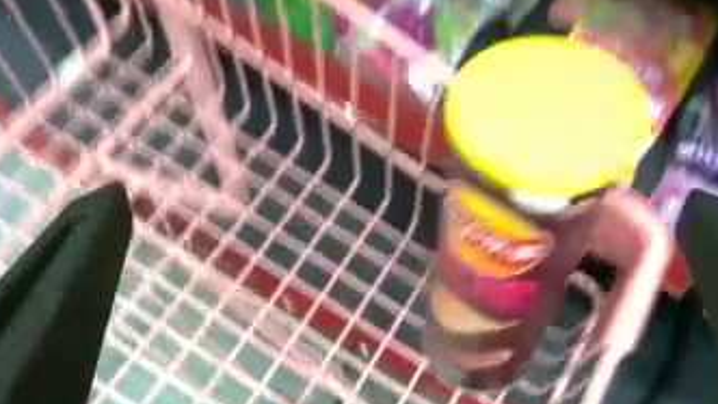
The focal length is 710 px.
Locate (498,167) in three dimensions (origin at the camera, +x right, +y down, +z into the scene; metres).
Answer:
(0.048, -0.011, 0.243)

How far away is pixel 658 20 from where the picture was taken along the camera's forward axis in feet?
2.29

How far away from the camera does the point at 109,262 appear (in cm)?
12.0

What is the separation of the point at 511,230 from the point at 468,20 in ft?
1.40

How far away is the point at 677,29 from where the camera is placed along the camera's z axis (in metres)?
0.69

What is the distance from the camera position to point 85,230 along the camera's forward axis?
11.4 centimetres

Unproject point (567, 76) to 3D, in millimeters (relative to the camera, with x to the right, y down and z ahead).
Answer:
(77, -46, 263)

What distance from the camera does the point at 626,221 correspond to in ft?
1.12

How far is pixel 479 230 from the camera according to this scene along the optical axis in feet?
0.89

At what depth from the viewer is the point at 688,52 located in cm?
66.7

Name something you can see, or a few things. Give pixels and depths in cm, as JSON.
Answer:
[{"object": "can", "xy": [530, 199], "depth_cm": 24.4}]

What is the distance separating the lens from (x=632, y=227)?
34.1 centimetres
